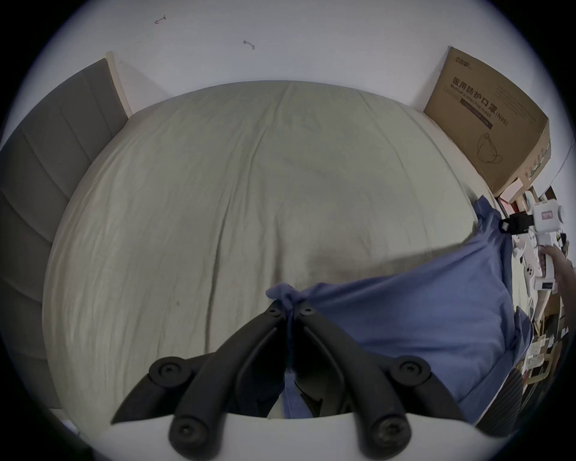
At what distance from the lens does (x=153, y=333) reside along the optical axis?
11.9cm

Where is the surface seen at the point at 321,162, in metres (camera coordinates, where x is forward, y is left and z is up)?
(0.242, -0.050, 0.104)

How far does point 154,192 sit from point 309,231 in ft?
0.767

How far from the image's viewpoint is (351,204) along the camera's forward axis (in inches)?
8.11

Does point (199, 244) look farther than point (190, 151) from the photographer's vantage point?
No

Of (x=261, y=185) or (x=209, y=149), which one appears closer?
(x=261, y=185)

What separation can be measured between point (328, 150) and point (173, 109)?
0.517m

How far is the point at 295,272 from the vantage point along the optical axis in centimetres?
16.2

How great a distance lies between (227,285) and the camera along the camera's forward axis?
0.499 ft

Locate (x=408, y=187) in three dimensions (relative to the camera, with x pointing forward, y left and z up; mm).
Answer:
(236, -203, 75)

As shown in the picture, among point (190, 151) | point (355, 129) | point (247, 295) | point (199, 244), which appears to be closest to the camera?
point (247, 295)

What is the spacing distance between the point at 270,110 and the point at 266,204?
0.927 ft

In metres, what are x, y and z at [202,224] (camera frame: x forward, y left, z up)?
(0.182, 0.099, 0.008)

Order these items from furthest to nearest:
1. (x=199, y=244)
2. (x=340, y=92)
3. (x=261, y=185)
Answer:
(x=340, y=92) > (x=261, y=185) > (x=199, y=244)

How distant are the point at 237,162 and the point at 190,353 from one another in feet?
0.812

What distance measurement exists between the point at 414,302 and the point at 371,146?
28.5 centimetres

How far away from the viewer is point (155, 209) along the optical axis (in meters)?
0.188

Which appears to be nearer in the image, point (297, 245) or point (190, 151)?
point (297, 245)

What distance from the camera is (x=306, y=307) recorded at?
93mm

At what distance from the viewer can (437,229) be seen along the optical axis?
200mm

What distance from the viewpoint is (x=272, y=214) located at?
19.2 centimetres

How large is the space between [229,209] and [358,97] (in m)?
0.619

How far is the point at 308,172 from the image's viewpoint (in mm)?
228
